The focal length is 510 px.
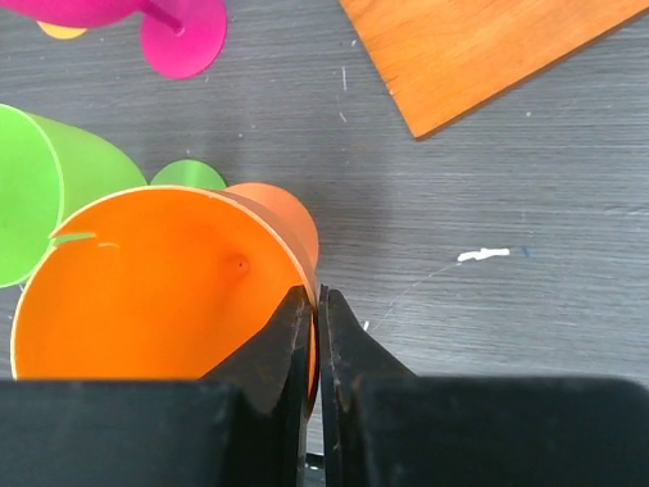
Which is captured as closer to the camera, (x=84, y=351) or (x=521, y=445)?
(x=521, y=445)

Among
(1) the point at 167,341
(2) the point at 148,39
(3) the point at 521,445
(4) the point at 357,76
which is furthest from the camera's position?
(2) the point at 148,39

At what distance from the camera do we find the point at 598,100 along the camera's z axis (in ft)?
0.988

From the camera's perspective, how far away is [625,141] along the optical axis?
11.73 inches

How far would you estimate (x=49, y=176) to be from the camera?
0.930ft

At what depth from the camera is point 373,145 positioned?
340 millimetres

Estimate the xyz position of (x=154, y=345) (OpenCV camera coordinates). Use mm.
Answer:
(-62, 37, 184)

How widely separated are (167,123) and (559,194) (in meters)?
0.283

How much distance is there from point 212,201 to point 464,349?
0.727ft

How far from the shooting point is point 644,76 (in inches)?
11.56

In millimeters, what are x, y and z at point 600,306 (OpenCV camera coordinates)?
(168, 38, 305)

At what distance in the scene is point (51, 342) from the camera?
0.491 ft

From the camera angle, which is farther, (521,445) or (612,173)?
(612,173)

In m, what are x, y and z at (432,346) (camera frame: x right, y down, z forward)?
(0.072, 0.068, 0.334)

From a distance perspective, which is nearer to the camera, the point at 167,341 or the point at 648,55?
the point at 167,341

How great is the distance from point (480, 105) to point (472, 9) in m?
0.057

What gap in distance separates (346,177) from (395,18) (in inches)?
4.15

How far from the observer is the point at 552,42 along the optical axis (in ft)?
0.948

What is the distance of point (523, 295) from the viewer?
317mm

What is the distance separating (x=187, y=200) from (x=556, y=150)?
0.794 ft

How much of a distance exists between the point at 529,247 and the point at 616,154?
0.075 m

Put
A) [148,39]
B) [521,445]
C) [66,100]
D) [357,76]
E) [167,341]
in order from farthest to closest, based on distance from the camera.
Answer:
[66,100] → [148,39] → [357,76] → [167,341] → [521,445]

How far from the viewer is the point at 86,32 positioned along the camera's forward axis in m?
0.403
